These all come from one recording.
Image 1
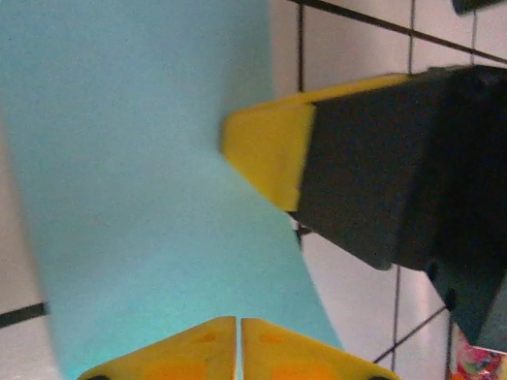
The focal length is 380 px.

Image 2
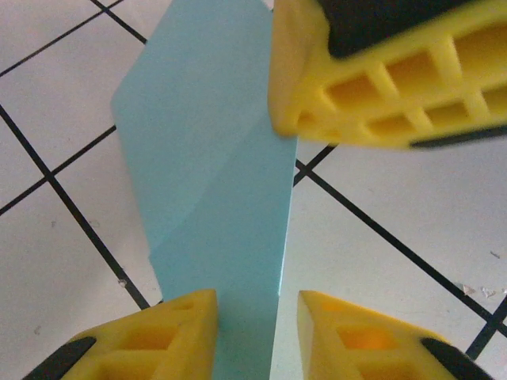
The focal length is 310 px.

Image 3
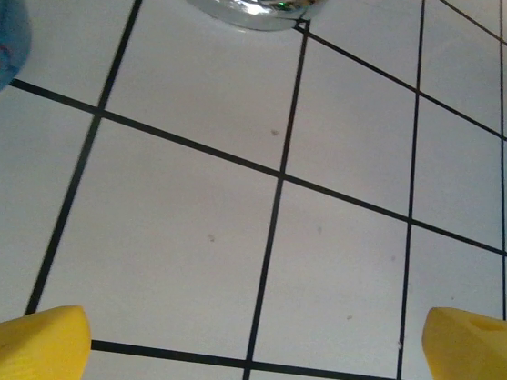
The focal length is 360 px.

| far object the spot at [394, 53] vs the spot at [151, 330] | The spot at [394, 53]. |
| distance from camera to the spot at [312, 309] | 196 millimetres. |
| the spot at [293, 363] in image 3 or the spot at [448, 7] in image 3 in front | The spot at [293, 363] in image 3. |
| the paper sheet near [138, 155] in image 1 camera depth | 118 millimetres. |
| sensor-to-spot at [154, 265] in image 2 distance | 146 millimetres. |
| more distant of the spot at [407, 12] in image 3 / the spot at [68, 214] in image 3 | The spot at [407, 12] in image 3. |
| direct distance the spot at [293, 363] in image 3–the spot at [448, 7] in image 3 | 311 millimetres. |
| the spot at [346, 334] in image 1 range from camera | 217 millimetres. |
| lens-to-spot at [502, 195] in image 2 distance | 144 millimetres. |
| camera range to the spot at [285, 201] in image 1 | 125 millimetres. |
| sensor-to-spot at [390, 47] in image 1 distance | 215 millimetres. |
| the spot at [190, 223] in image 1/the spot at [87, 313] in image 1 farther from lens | The spot at [190, 223] in image 1. |
